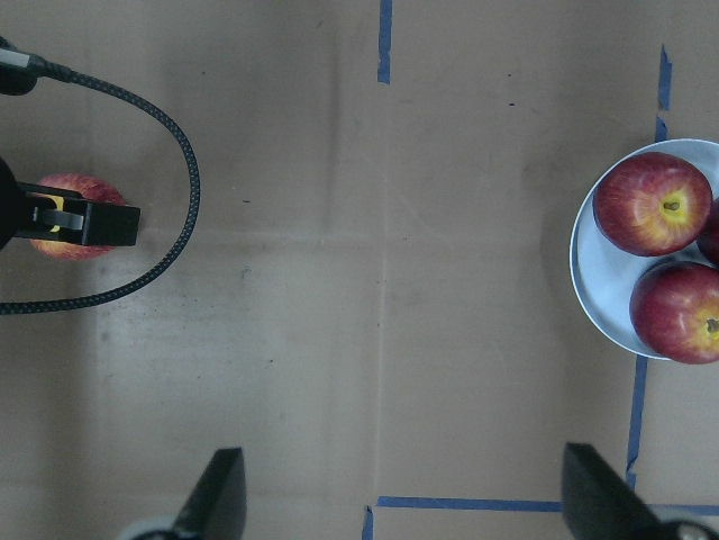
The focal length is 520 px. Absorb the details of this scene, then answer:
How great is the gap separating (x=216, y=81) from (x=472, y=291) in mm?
283

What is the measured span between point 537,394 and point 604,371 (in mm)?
63

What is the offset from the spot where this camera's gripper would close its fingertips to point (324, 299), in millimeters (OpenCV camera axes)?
(-48, -31, 297)

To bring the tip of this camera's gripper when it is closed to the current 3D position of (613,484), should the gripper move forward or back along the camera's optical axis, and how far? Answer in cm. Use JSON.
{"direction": "back", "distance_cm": 4.0}

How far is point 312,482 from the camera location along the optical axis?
0.474 m

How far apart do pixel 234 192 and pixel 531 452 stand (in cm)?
35.2

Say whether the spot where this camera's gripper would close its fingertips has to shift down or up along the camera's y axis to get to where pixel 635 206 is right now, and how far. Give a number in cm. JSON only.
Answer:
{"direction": "up", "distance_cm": 10.4}

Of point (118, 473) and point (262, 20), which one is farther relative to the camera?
point (118, 473)

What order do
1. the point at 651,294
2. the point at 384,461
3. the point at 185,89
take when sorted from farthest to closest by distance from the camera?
the point at 384,461 → the point at 185,89 → the point at 651,294

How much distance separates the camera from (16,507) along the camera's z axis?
1.570 feet

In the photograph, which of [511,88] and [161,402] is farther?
[161,402]

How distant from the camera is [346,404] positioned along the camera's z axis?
46.6cm

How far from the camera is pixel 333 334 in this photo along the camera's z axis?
0.460m

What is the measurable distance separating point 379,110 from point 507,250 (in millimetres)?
163

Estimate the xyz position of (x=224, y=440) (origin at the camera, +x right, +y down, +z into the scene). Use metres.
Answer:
(-0.129, 0.157, 0.470)

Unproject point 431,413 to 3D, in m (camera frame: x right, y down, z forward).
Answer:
(0.059, 0.132, 0.466)

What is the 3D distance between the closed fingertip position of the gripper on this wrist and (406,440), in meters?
0.325

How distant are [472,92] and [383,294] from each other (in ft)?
0.614

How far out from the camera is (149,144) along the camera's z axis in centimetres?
44.4

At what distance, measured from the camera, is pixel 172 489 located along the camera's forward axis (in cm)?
47.5

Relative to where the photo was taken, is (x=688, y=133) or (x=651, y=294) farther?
(x=688, y=133)

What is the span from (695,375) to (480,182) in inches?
10.22

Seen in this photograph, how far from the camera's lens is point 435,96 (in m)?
0.438

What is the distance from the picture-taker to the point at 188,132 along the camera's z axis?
44.3 centimetres

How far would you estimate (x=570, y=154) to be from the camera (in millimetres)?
442

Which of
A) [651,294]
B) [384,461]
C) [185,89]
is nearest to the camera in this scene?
[651,294]

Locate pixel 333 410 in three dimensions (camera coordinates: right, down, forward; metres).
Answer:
(-0.030, 0.129, 0.467)
